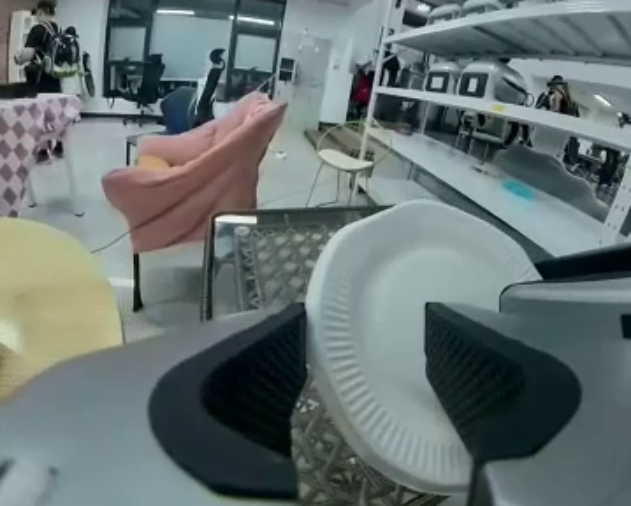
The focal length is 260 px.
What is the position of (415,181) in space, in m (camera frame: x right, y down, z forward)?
(1.007, -0.687, 2.485)

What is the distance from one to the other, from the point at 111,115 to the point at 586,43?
217.19 inches

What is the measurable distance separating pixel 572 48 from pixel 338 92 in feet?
13.68

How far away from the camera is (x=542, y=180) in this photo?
120.4 cm

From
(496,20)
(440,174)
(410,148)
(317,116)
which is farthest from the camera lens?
(317,116)

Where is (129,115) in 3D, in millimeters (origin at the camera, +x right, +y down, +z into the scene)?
(-3094, -1966, 3505)

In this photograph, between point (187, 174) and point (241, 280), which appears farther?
point (187, 174)

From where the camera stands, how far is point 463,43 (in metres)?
1.08

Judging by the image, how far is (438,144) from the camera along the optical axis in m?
1.88

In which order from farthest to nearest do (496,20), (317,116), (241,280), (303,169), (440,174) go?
(317,116) → (303,169) → (440,174) → (496,20) → (241,280)

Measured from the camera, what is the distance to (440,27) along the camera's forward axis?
0.98 metres

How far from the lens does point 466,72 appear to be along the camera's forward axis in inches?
42.95

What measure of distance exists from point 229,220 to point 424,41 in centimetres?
173.7

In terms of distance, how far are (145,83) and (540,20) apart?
4919mm

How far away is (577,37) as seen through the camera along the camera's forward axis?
505 mm

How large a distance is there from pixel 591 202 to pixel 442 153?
101.5cm

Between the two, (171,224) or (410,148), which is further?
(410,148)

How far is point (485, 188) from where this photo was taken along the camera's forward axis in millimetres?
1110

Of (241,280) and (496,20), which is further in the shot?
(496,20)

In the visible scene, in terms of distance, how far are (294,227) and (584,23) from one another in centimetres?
120.1

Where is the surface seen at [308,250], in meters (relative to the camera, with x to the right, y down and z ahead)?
(-0.015, -0.005, 0.546)

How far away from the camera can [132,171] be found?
81.6 centimetres

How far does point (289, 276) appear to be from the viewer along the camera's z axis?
1.593 ft
